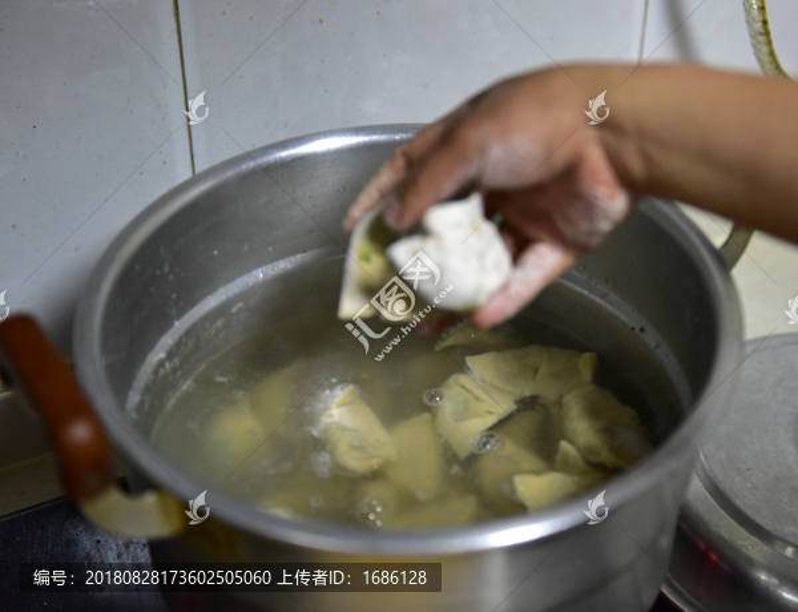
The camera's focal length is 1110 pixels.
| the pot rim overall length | 27.1 cm. |
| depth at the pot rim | 44.1 cm. |
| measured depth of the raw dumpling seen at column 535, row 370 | 65.5 cm. |
